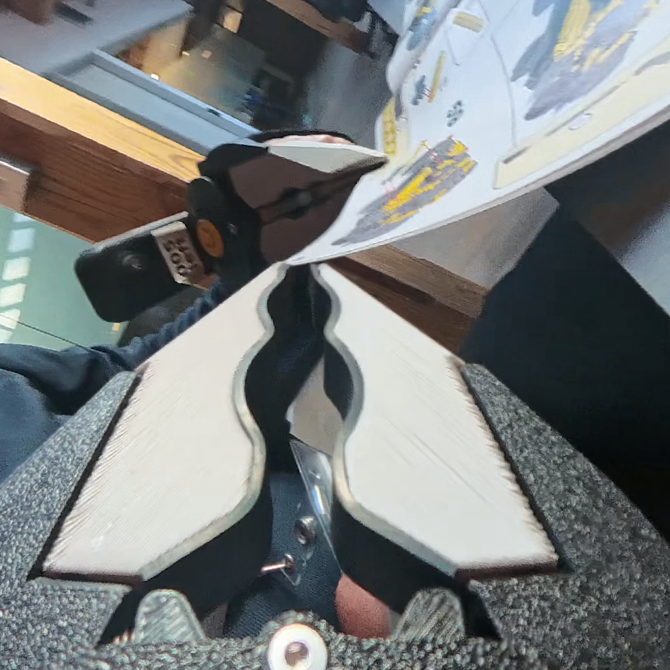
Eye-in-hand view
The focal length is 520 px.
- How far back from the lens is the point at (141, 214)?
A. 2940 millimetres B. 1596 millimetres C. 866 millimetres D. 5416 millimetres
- C.
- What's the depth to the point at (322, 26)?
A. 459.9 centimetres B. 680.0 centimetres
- A.
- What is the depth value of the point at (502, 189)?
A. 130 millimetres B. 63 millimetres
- A.
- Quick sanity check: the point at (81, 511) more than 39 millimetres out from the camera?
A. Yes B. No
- A.
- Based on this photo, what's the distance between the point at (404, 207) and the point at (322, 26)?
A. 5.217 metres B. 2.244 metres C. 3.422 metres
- A.
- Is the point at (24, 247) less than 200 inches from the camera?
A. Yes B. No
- A.
